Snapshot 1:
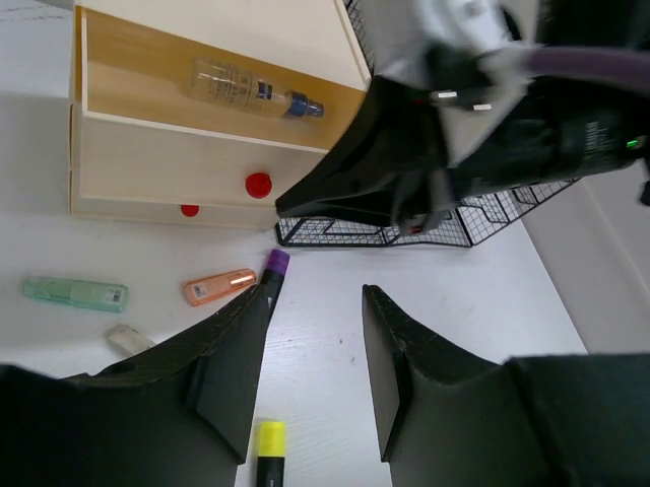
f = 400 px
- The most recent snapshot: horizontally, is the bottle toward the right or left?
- Left
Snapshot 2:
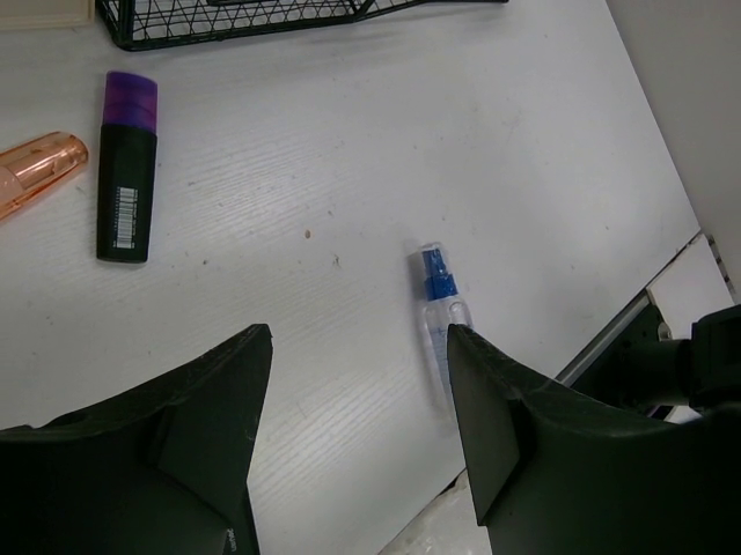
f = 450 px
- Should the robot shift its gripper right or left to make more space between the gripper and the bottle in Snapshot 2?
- Right
